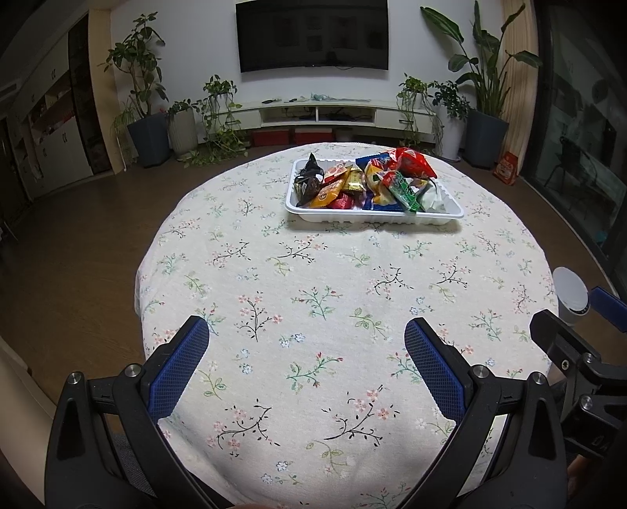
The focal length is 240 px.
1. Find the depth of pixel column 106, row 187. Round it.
About 1.89 meters.
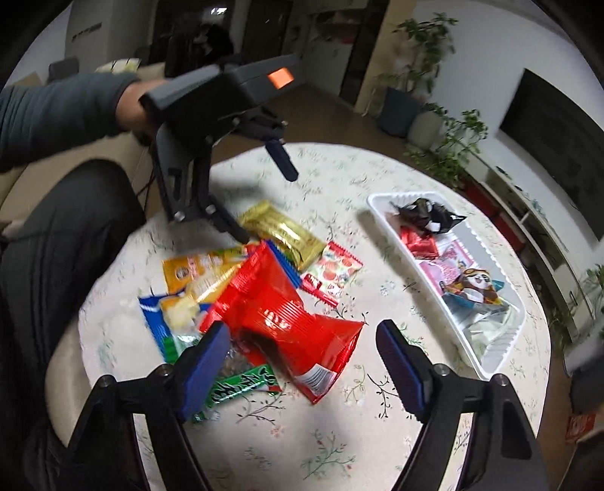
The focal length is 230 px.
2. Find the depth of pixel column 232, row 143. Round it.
About 1.51 meters.
